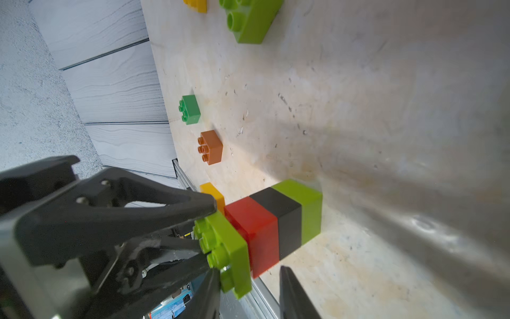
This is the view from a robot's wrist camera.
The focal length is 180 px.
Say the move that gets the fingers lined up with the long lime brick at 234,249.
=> Left by 0.3 inches, up by 0.8 inches.
